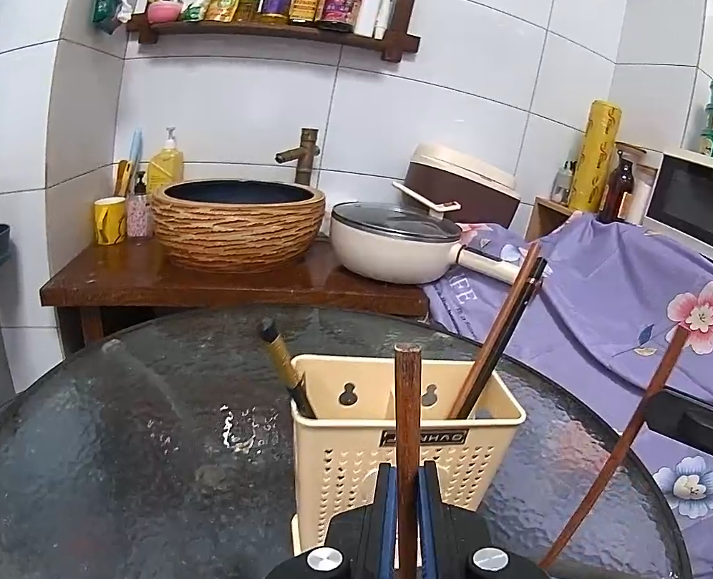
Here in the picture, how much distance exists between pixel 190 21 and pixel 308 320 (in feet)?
2.74

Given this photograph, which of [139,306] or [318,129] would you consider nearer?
[139,306]

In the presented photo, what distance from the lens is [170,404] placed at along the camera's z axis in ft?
1.51

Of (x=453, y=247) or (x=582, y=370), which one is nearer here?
(x=582, y=370)

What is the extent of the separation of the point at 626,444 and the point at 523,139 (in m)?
1.29

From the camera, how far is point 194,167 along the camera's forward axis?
1.12 metres

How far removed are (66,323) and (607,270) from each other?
4.128ft

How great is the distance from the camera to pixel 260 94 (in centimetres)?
108.9

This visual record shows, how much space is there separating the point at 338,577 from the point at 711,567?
745 millimetres

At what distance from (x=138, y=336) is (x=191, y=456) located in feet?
0.90

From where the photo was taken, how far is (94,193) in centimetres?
95.9

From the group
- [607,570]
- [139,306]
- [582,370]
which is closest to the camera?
[607,570]

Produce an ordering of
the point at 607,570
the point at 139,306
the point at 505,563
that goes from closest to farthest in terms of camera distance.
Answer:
1. the point at 505,563
2. the point at 607,570
3. the point at 139,306

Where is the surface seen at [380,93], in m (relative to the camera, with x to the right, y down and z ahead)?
(0.053, -0.553, 1.146)

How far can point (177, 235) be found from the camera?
799mm

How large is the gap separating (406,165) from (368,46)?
0.37 m

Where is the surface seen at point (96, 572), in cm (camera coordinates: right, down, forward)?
(-21.2, 20.3, 24.4)

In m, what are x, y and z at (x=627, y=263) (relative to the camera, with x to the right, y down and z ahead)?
(0.638, -0.084, 0.907)

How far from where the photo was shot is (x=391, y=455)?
0.24 m

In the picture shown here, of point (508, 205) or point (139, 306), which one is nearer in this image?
point (139, 306)

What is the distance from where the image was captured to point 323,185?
121.9 centimetres

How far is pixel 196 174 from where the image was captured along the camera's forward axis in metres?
1.13

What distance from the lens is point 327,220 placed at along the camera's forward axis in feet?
3.88
